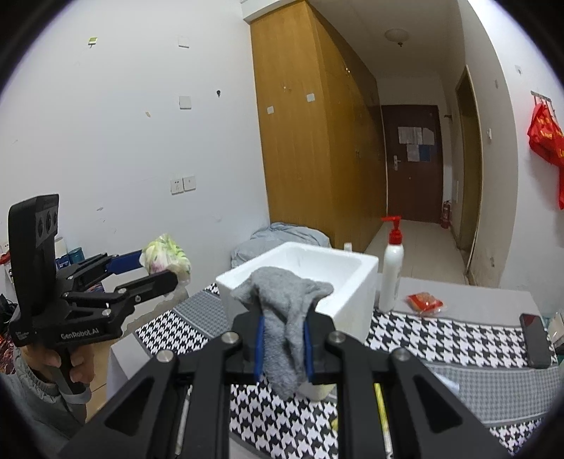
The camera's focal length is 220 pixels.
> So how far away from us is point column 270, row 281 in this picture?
I'd say 12.7 centimetres.
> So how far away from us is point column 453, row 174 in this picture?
I'd say 249.0 centimetres.
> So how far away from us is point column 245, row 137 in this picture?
I'd say 149.5 centimetres.
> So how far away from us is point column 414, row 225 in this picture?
I'd say 315.6 centimetres.
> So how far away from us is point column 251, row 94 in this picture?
I'd say 145.2 centimetres.
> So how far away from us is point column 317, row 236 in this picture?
I'd say 153.8 centimetres.
